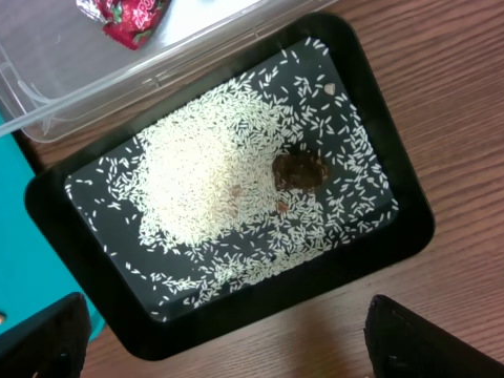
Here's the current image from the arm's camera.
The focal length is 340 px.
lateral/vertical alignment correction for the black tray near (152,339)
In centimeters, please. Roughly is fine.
7 left, 19 down
